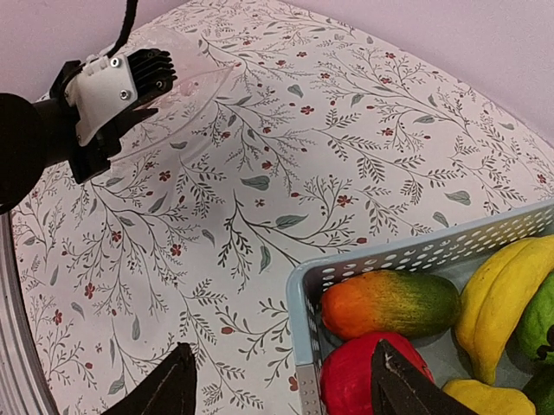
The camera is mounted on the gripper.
The sideways correction needed to align the end effector with the light-blue basket near x=305, y=294 is 16 mm right.
The sideways correction needed to align the end effector with the yellow banana near x=502, y=294 is 163 mm right.
In this image, the depth of the yellow banana near x=502, y=294 is roughly 166 mm.
